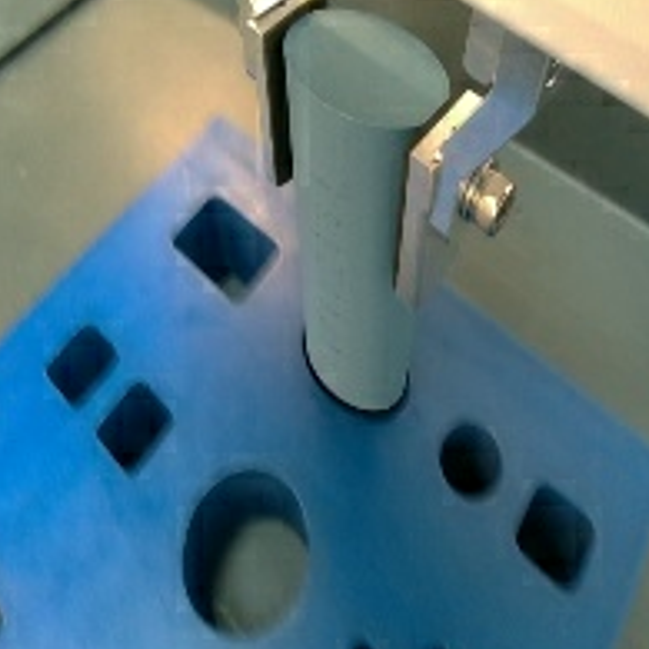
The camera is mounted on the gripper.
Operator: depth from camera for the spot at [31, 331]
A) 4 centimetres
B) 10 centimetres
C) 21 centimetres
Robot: C
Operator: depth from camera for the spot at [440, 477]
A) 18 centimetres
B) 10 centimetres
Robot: A
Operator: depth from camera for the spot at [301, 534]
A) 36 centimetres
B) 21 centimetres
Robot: B
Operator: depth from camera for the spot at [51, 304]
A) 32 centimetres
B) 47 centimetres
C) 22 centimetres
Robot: C
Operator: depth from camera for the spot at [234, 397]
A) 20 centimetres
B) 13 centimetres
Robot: A
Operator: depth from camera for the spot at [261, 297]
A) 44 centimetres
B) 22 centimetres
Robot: B
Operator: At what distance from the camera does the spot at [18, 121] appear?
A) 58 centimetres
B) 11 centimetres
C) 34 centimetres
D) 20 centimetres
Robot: C
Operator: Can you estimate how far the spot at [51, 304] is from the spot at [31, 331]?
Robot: 1 centimetre.
